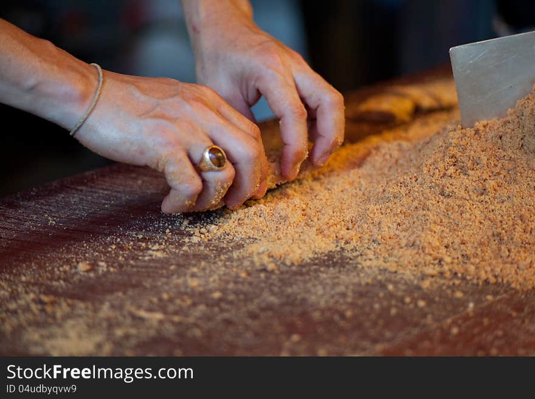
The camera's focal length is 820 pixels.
Is the thin cord bracelet out past 28 centimetres from the camera?
a. No
b. Yes
b. Yes
Identify the one closer to the camera: the spot at 401,332 or the spot at 78,84.
a. the spot at 401,332
b. the spot at 78,84
a. the spot at 401,332
What is the depth value of the spot at 410,293?
a. 52 centimetres
b. 98 centimetres
c. 183 centimetres
d. 342 centimetres
a. 52 centimetres
Give an estimate of the distance between the thin cord bracelet located at 92,103 and the spot at 410,293.
a. 42 centimetres
b. 69 centimetres
c. 26 centimetres
d. 16 centimetres
c. 26 centimetres
How far is the spot at 207,326 from me, looking through this camera?
a. 26 centimetres
b. 180 centimetres
c. 95 centimetres
d. 50 centimetres
d. 50 centimetres
Compute the norm of the vector from the spot at 78,84 to the spot at 207,326.
a. 20 centimetres
b. 31 centimetres
c. 47 centimetres
d. 72 centimetres
a. 20 centimetres
